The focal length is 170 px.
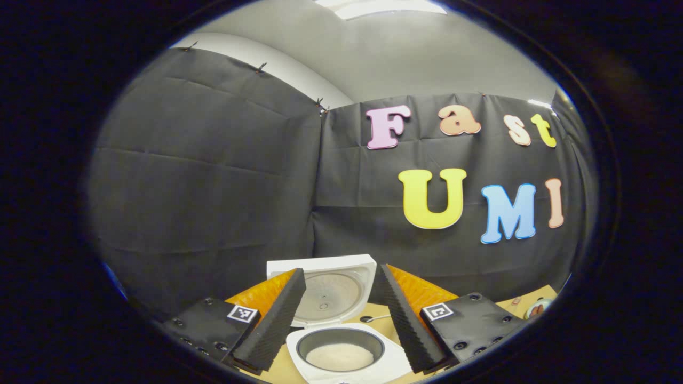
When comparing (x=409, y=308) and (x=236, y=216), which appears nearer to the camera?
(x=409, y=308)

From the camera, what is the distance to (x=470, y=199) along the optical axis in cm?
65.3

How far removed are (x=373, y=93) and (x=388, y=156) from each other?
7.640 ft

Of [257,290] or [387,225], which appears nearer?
[257,290]

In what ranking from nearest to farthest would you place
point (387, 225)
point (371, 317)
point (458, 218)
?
point (371, 317) → point (458, 218) → point (387, 225)

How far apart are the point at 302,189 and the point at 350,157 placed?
1.209 ft

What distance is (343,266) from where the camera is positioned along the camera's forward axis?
317 mm

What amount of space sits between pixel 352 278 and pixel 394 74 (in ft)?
9.04

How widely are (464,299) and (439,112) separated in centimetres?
110.3

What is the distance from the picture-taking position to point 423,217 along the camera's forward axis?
29.28 inches

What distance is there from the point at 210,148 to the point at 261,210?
0.42 meters

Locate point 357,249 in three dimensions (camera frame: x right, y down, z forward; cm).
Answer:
(8.3, 34.0, 86.0)

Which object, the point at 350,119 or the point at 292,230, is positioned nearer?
the point at 292,230

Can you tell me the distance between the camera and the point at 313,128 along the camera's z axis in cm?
113.4

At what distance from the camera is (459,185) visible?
2.255 feet

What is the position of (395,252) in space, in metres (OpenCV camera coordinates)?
(0.268, 0.335, 0.771)

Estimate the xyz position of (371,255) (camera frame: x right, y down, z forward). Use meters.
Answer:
(0.152, 0.365, 0.819)

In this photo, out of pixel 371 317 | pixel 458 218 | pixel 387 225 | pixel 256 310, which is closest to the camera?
pixel 256 310

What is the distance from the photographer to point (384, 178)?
886mm

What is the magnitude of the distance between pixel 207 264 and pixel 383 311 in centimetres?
83.2

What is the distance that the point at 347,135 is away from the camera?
3.505 ft

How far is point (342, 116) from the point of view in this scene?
1134mm

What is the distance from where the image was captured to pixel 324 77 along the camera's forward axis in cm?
209.5
